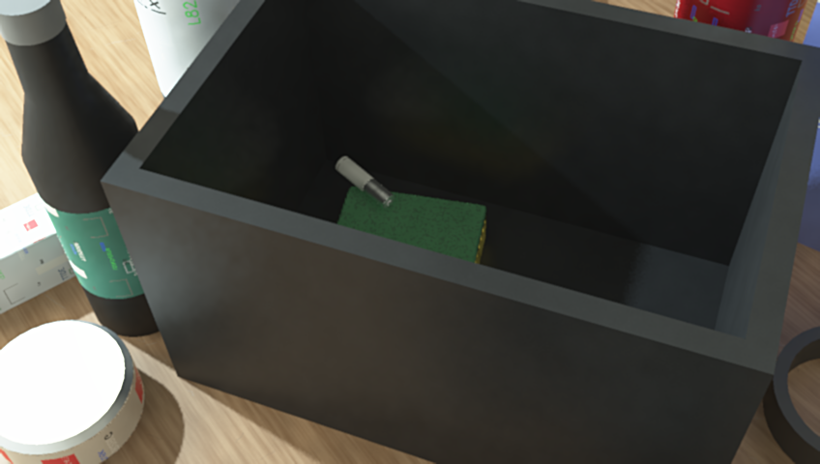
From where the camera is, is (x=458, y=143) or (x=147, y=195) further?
(x=458, y=143)

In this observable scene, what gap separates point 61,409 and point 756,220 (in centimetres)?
37.6

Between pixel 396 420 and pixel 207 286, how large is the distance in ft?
0.402

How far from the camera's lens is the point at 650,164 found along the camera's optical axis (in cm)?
58.5

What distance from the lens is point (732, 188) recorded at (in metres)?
0.576

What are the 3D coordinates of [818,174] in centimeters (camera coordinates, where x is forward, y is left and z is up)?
(59.2, -24.1, 3.4)

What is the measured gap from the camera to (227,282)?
19.05 inches

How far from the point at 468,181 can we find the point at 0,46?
397 millimetres

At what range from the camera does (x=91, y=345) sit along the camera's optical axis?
1.844 ft

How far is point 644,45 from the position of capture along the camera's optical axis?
524mm

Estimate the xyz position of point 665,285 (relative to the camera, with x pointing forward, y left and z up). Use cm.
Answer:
(61.6, -15.7, -3.3)

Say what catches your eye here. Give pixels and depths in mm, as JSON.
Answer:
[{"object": "bottle", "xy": [75, 158], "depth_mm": 494}, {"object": "battery", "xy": [365, 182], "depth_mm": 623}]

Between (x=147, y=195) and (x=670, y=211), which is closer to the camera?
(x=147, y=195)

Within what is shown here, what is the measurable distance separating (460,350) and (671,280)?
0.715 feet

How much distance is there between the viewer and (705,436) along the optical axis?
0.431m

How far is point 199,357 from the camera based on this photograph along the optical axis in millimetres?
557

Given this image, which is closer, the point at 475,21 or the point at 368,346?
the point at 368,346

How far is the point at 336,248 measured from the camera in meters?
0.428
